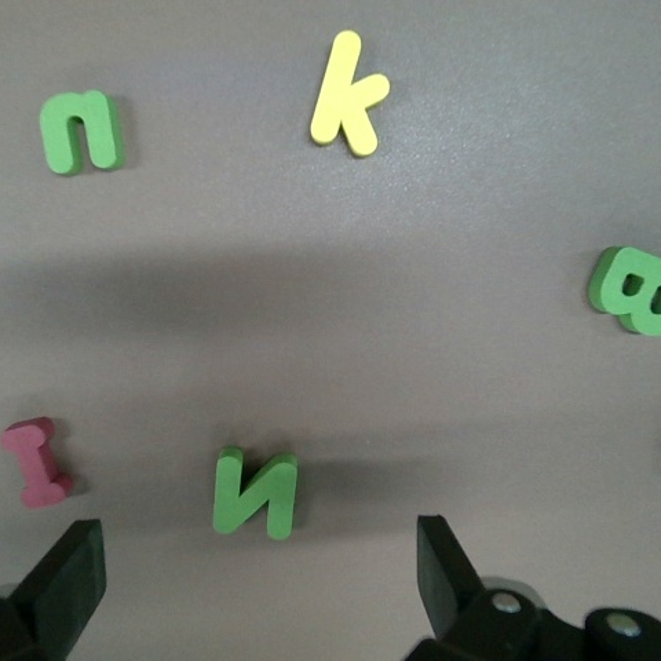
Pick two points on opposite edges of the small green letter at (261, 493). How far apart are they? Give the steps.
Real span ≈ 2.9 cm
Opposite edges: (215, 489), (294, 497)
Apparent span = √((294 − 215)² + (497 − 489)²) = 79 px
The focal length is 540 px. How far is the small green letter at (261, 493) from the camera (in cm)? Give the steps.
Depth = focal length × real span / apparent span = 540 × 2.9 / 79 = 19.8 cm
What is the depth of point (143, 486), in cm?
20.4
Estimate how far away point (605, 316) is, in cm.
18.5
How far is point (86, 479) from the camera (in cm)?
20.4
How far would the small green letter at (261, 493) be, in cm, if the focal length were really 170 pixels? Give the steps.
Depth = focal length × real span / apparent span = 170 × 2.9 / 79 = 6.2 cm
